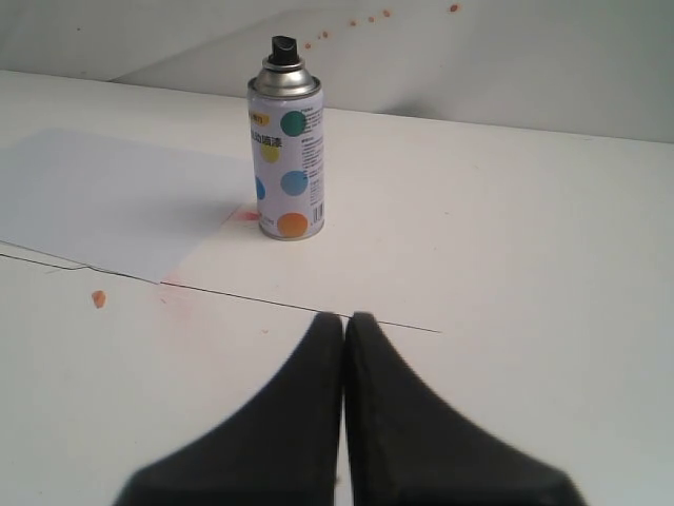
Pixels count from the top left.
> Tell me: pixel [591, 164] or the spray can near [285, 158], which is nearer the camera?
The spray can near [285, 158].
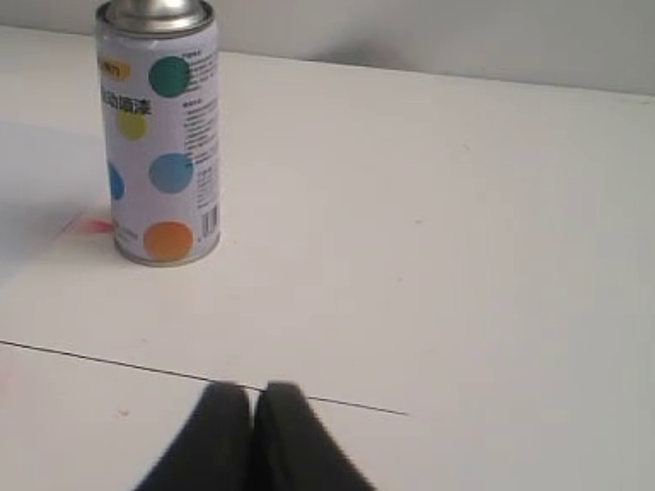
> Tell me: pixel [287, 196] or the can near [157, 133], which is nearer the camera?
The can near [157, 133].
